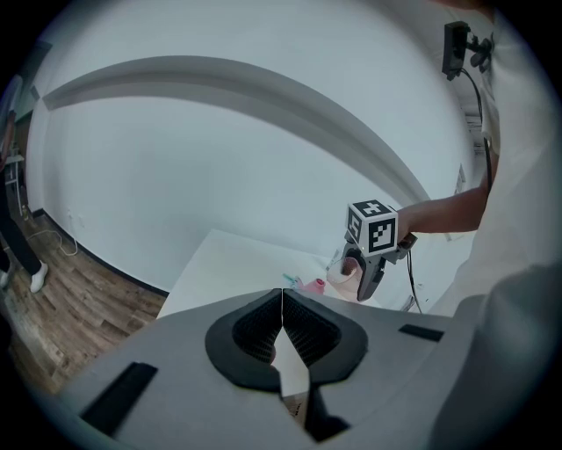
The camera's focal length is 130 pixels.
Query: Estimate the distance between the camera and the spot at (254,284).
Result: That's 15.6 inches.
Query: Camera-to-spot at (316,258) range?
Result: The depth is 29.2 inches.
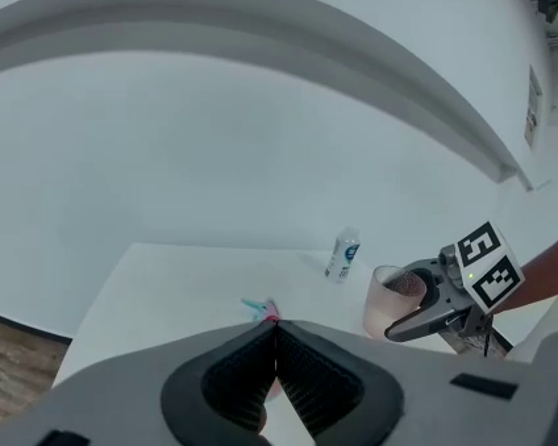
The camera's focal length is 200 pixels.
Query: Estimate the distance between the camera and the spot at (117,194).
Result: That's 20.2 inches.
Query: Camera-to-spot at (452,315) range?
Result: The depth is 7.5 inches.
